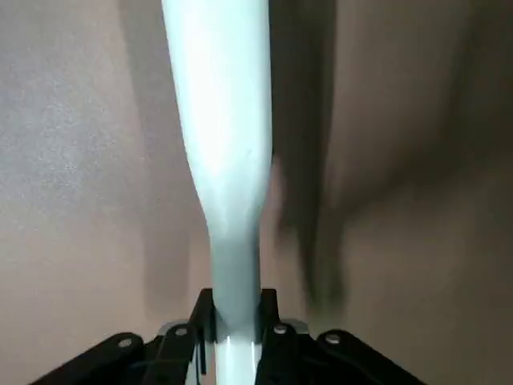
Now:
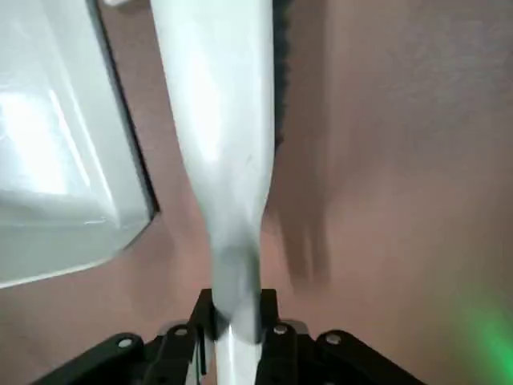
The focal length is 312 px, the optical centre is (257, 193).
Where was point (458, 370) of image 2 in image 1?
out of view
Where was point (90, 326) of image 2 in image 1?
out of view
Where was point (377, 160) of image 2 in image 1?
[103, 185]
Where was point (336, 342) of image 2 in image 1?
on the gripper
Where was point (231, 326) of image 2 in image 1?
moved
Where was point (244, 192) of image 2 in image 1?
moved
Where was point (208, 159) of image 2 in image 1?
moved
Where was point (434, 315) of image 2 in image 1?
hidden
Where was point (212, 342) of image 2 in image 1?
moved
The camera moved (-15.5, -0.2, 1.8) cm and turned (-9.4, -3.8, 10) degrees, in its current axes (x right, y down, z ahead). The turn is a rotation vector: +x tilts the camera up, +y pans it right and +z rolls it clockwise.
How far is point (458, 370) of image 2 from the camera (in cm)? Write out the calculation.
Match in image 1: out of view, so can't triangulate
Depth by eye: about 29.5 cm
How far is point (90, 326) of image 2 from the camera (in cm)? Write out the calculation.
Match in image 1: out of view, so can't triangulate
Depth by eye: about 24.6 cm
